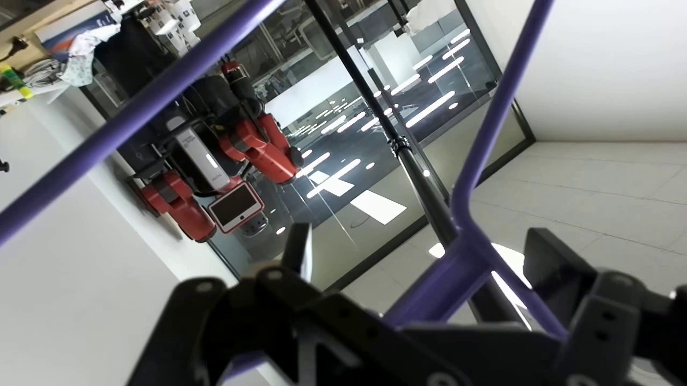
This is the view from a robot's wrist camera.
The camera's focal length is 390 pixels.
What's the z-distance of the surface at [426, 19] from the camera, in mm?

About 3455 millimeters

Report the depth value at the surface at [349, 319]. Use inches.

About 3.5 inches

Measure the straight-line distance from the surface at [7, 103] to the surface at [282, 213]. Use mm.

About 2584 millimeters

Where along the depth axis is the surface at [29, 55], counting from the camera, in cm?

About 133.7 centimeters

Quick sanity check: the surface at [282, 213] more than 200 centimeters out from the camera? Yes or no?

Yes

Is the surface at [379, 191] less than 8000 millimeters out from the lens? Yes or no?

Yes

